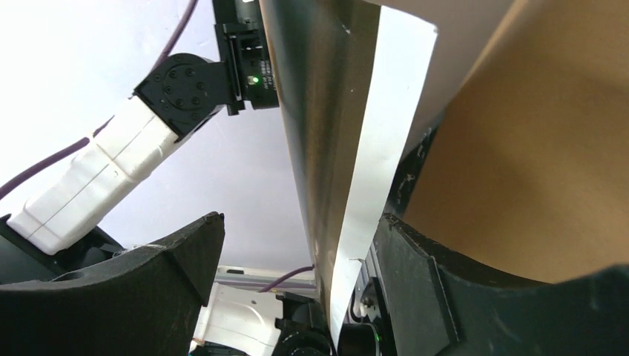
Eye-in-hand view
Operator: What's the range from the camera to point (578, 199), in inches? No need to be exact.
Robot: 7
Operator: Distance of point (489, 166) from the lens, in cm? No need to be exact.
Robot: 26
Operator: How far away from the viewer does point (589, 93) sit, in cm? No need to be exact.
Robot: 19
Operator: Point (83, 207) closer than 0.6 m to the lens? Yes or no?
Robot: yes
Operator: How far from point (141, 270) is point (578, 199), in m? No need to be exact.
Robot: 0.22
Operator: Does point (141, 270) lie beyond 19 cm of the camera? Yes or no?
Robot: no
